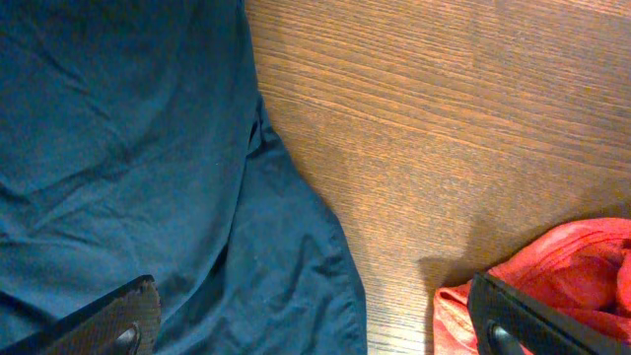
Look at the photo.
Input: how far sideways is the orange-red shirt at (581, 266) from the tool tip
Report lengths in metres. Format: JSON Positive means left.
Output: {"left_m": -0.176}
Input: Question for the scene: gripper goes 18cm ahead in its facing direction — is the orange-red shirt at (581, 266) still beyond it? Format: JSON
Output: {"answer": false}
